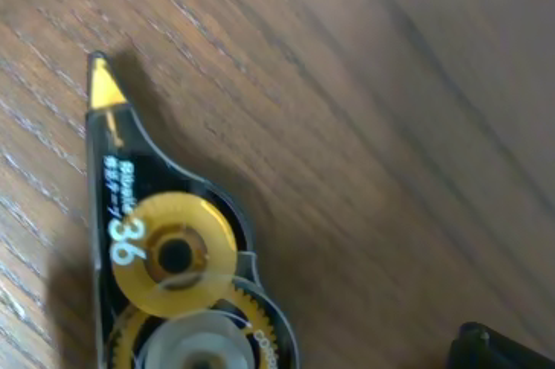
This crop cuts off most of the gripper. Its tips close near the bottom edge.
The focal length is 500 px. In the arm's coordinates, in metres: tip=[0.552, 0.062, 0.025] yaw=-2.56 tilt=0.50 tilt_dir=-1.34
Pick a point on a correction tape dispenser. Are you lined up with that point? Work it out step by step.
Correction tape dispenser: at (173, 310)
Going straight down, the gripper lands at: (188, 336)
Gap right in the image ~ -0.004 m
Gap up in the image ~ 0.006 m
Image right, in the arm's axes = (cos(yaw), sin(yaw)) = (cos(-2.56), sin(-2.56)) = (-0.836, -0.549)
Image up, in the arm's axes = (-sin(yaw), cos(yaw)) = (0.549, -0.836)
Move = gap right * image right + gap up * image up = -0.004 * (-0.836, -0.549) + 0.006 * (0.549, -0.836) = (0.007, -0.003) m
New position = tip + move = (0.552, 0.062) + (0.007, -0.003) = (0.559, 0.059) m
Distance to move = sqrt(0.007**2 + (-0.003)**2) = 0.008 m
Lined up (within 0.02 m)? 0.008 < 0.02, so yes
